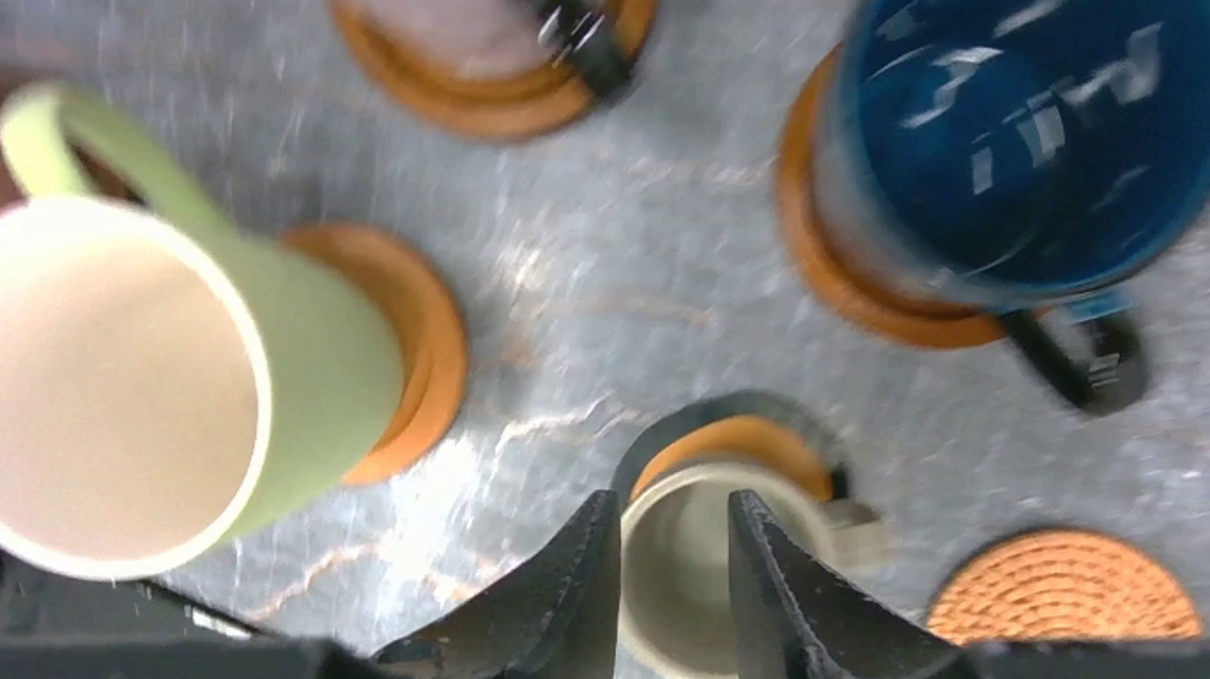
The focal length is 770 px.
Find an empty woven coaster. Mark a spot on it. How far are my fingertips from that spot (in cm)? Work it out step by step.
Where the fingertips would meet: at (676, 506), depth ≈ 14.9 cm
Empty woven coaster: at (1062, 589), depth ≈ 26.5 cm
Ahead = object depth - fingertip depth = 26.5 - 14.9 = 11.6 cm
Right of the fingertips ≈ 13.3 cm
Down from the fingertips ≈ 4.3 cm
Straight-line distance = √(ahead² + right² + down²) = √(11.6² + 13.3² + 4.3²) = 18.2 cm
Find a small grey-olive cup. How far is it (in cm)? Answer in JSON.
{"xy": [689, 575], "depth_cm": 26.7}
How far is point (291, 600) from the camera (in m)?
0.28
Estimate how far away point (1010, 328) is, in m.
0.23
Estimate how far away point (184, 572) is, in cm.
28.5
